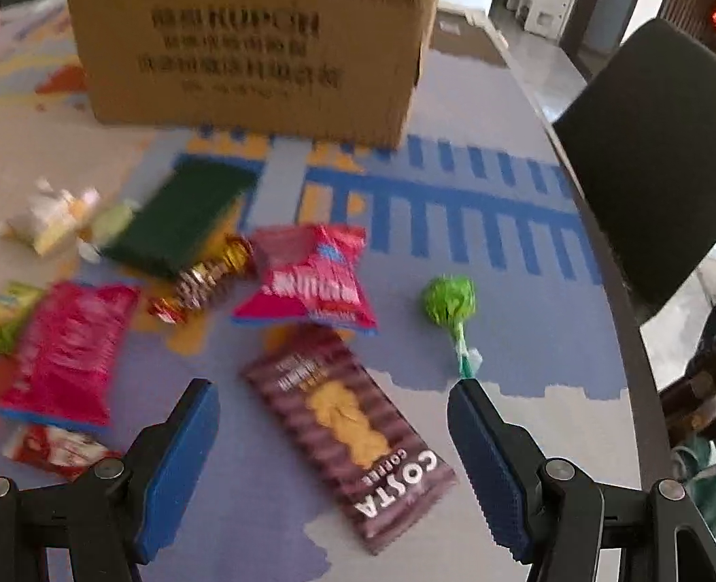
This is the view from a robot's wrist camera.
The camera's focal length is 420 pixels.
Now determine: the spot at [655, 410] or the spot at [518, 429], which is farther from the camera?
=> spot at [655, 410]
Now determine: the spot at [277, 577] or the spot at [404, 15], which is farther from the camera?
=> spot at [404, 15]
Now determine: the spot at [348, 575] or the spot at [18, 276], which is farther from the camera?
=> spot at [18, 276]
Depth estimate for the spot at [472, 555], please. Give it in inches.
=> 5.6
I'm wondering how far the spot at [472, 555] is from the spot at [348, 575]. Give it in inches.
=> 2.0
